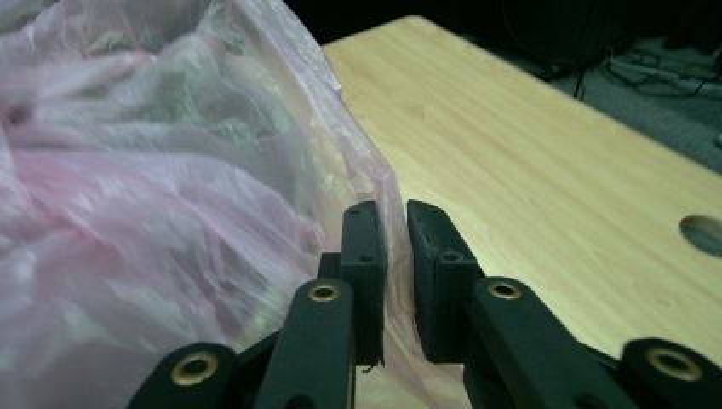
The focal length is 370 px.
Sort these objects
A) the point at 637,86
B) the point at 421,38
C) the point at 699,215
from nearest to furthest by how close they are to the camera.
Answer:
the point at 699,215 → the point at 421,38 → the point at 637,86

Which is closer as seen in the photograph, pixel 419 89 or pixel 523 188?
pixel 523 188

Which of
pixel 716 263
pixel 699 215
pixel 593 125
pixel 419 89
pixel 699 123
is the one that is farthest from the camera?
pixel 699 123

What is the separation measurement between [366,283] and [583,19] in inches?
68.10

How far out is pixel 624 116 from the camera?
146.8 centimetres

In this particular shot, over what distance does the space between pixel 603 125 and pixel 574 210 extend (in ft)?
0.512

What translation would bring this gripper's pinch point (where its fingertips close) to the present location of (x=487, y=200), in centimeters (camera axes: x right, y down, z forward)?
(12.3, -1.1, 27.0)

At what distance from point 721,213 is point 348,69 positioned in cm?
47.4

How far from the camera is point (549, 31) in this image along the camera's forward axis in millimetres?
1471

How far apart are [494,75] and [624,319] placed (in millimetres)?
366

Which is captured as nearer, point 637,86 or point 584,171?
point 584,171

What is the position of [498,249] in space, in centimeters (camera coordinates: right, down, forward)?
(12.7, 4.2, 34.2)

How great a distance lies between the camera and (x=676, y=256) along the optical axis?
12.92 inches

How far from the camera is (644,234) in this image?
34.5 centimetres

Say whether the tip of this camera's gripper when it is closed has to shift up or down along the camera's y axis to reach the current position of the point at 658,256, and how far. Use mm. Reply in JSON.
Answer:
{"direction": "down", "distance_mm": 40}

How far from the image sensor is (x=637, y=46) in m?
1.785

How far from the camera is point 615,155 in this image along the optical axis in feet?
1.359

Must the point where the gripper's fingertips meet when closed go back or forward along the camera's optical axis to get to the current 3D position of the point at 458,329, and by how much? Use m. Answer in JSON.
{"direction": "back", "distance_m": 0.037}

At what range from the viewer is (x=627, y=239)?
13.47 inches

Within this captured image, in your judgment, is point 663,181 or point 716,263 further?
point 663,181

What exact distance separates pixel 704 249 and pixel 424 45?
452mm

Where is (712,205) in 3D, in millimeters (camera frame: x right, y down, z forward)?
(348, 1, 363)

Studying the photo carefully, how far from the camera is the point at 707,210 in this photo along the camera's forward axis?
0.359 metres

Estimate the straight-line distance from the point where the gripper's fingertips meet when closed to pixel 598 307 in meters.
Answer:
0.277

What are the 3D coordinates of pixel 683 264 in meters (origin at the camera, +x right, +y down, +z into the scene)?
(0.284, 0.053, 0.322)

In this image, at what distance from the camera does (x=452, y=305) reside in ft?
0.246

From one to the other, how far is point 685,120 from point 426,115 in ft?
5.027
